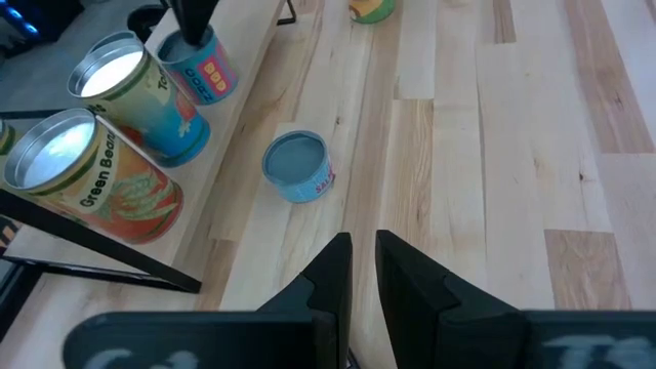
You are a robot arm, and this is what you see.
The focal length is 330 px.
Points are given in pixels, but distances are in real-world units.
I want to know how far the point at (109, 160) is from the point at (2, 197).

~7.4 centimetres

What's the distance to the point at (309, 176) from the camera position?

~31.5 centimetres

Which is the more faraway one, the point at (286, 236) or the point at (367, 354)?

the point at (286, 236)

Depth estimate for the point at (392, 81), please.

~38.8 centimetres

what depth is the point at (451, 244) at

~27.7 centimetres

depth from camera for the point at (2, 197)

~16.2 centimetres

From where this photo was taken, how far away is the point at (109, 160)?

~23.1 centimetres

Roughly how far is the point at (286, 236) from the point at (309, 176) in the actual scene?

~6.0 centimetres

